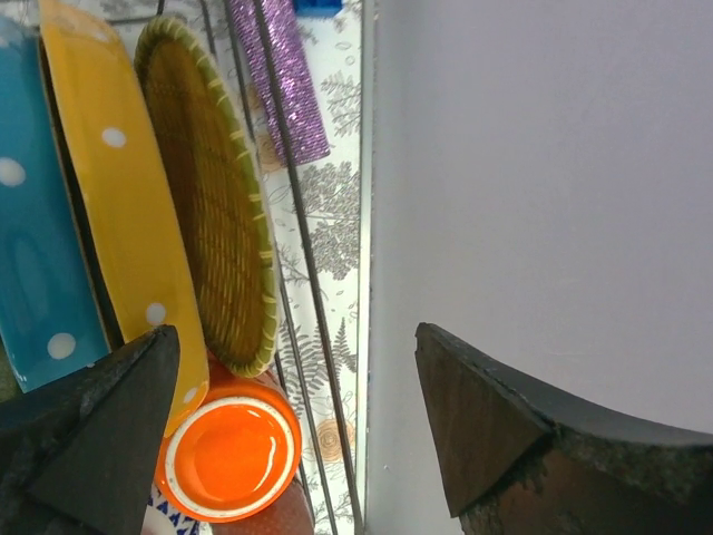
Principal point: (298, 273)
Operator: Estimate the orange cup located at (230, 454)'s position minus the fingertip point, component-wise along the camera axes x right, y down, z forward, in centimetres.
Robot: [-3.7, 8.0, 11.1]
